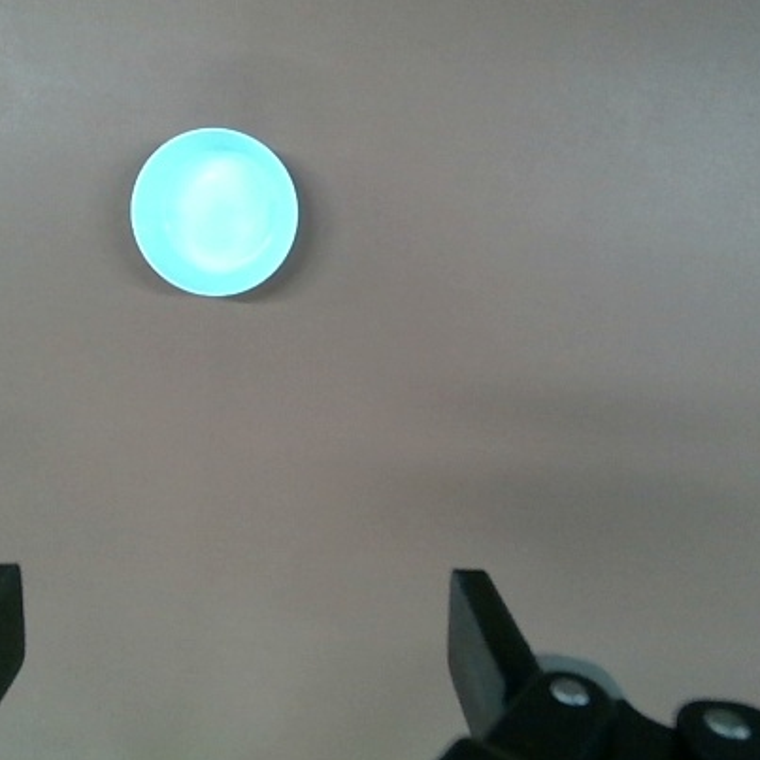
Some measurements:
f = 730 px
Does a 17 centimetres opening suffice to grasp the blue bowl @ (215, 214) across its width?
Yes
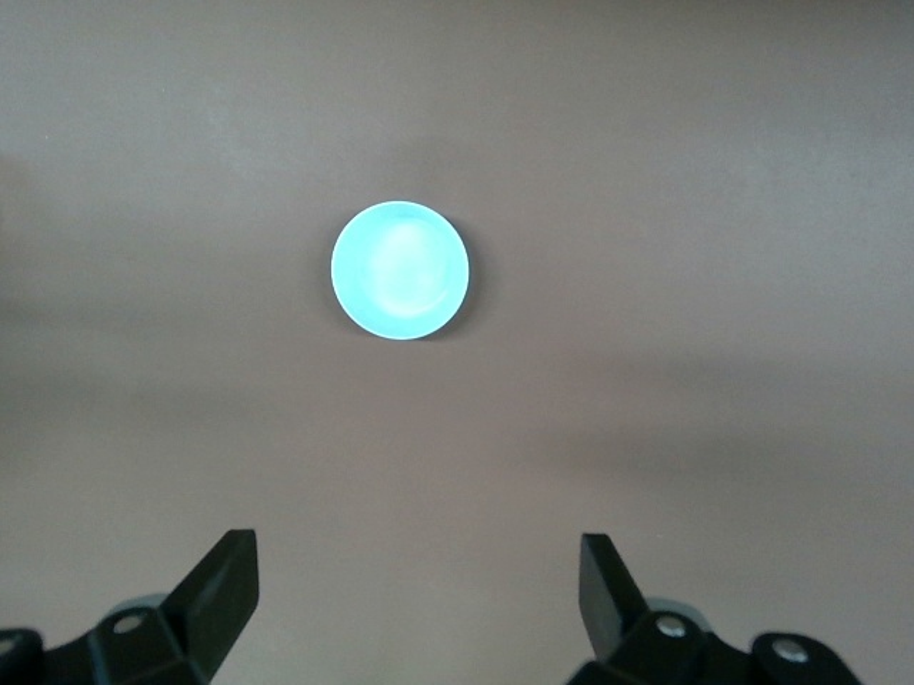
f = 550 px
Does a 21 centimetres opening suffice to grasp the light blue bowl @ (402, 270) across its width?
Yes
